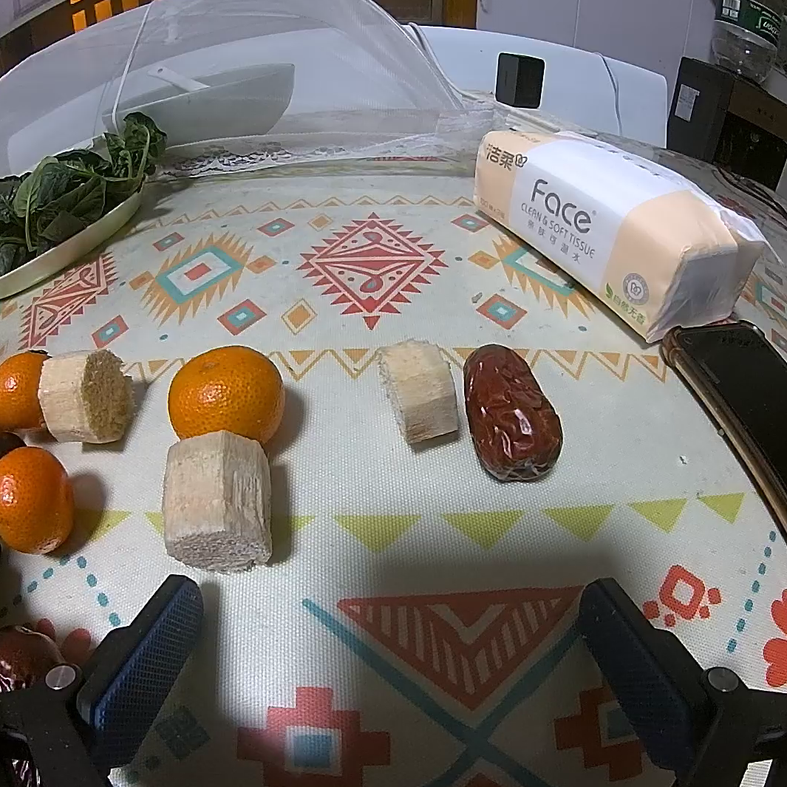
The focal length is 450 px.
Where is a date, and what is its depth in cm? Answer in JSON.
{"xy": [514, 424], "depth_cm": 12.0}
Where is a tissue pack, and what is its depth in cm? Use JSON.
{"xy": [625, 224], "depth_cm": 15.1}
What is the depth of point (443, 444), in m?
0.145
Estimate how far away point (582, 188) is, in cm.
16.5
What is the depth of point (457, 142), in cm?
25.9
